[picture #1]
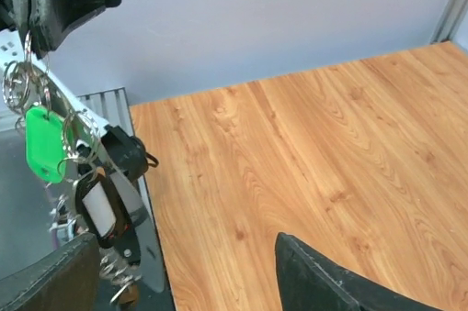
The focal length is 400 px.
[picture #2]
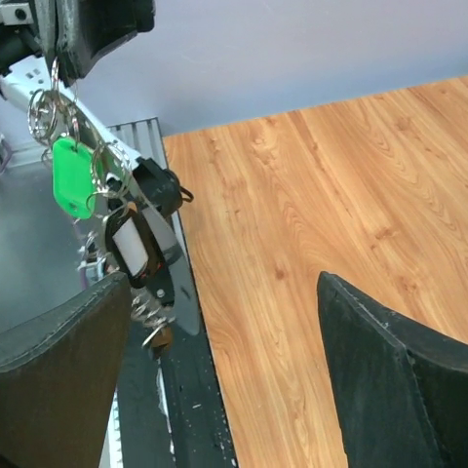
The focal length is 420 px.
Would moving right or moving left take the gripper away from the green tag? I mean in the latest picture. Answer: right
